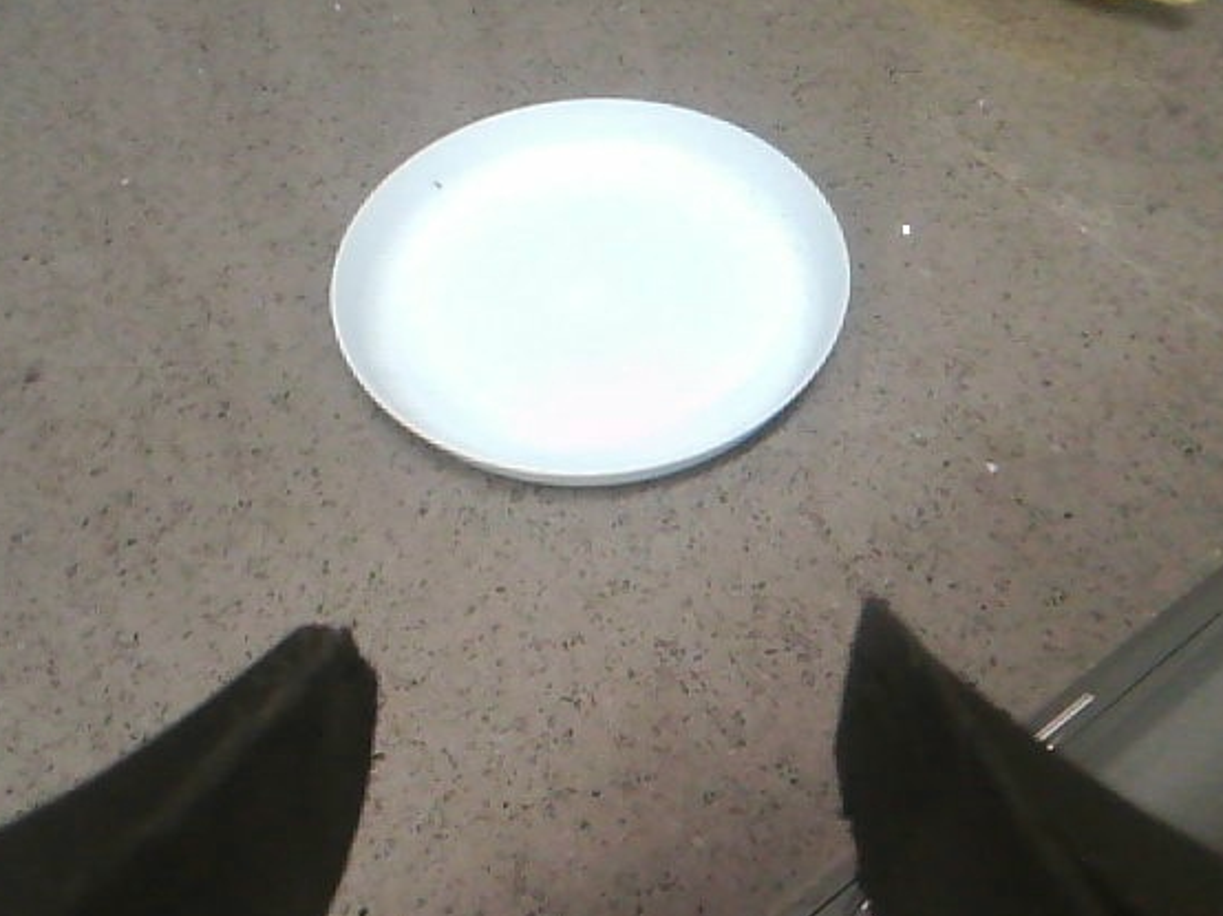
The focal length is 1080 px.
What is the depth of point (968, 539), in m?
0.336
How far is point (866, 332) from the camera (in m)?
0.385
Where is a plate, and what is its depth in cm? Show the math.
Position in the image: (588, 288)
Opposite edges: (332, 292), (848, 292)
Size in pixels = 848 - 332 = 516 px
Real size ≈ 18.1 cm
Distance from the camera = focal length * real size / size in pixels = 1080 * 18.1 / 516 = 37.9 cm
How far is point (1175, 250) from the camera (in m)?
0.400
